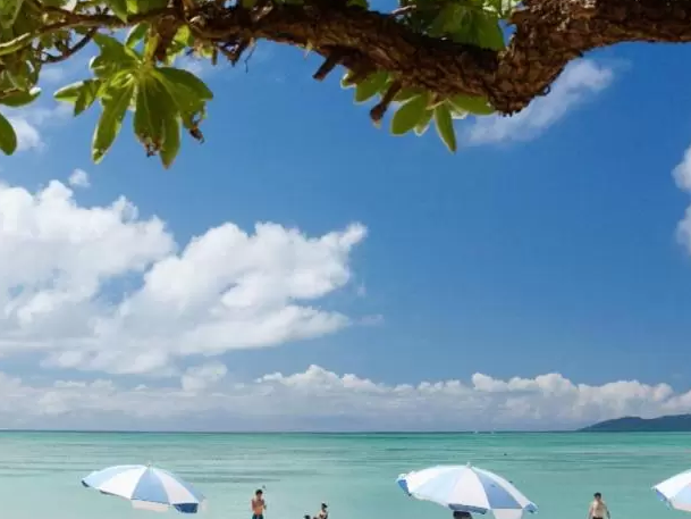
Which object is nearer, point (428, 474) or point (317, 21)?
point (317, 21)

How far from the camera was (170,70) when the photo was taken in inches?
87.2

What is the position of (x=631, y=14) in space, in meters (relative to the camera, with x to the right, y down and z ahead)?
(0.59, -0.50, 2.21)

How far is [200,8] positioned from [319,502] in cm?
4554

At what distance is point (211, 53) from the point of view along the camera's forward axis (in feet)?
9.08

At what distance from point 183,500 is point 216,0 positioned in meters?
14.8

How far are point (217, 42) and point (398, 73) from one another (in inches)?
17.6

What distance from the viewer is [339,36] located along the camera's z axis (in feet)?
7.91

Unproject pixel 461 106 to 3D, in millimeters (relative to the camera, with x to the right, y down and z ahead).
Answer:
(275, -365, 2533)

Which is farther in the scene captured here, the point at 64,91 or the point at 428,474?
the point at 428,474

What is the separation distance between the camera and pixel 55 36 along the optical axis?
262 cm

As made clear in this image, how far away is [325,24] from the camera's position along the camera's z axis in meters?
2.41

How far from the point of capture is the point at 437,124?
265 cm

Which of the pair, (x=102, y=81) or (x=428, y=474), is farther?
(x=428, y=474)

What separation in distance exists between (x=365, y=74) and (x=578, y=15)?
0.54 m

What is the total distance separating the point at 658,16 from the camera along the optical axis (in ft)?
7.25

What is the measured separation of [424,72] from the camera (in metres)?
2.40

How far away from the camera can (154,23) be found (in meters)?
2.28

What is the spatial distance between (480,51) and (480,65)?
3cm

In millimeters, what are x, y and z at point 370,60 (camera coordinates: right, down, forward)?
(57, -465, 2485)

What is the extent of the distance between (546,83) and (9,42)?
1158 mm
